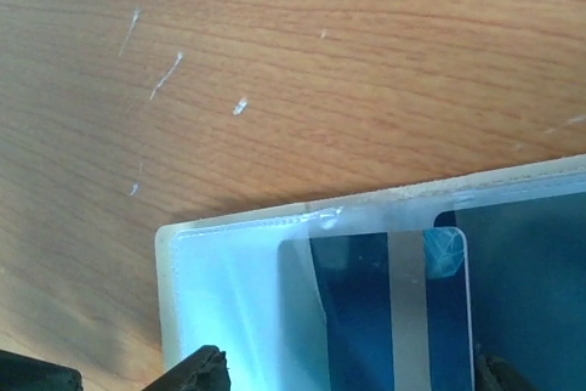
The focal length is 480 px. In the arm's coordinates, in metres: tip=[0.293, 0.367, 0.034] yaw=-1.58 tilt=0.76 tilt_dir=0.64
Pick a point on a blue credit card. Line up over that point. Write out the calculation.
Blue credit card: pixel (393, 289)
Where the gripper would land: (389, 356)
Error right in the image ≈ 0.001 m
Error up in the image ≈ 0.015 m
Image right, in the arm's axes = (cos(yaw), sin(yaw)) = (cos(-1.58), sin(-1.58)) = (-0.009, -1.000)
Image up, in the arm's axes = (-sin(yaw), cos(yaw)) = (1.000, -0.009)
Move = error right × image right + error up × image up = 0.001 × (-0.009, -1.000) + 0.015 × (1.000, -0.009) = (0.015, -0.001) m
New position = tip + move = (0.293, 0.367) + (0.015, -0.001) = (0.308, 0.366) m
Distance to move = √(0.015² + (-0.001)²) = 0.015 m
Lined up before moving (within 0.02 m)? 0.015 < 0.02, so yes
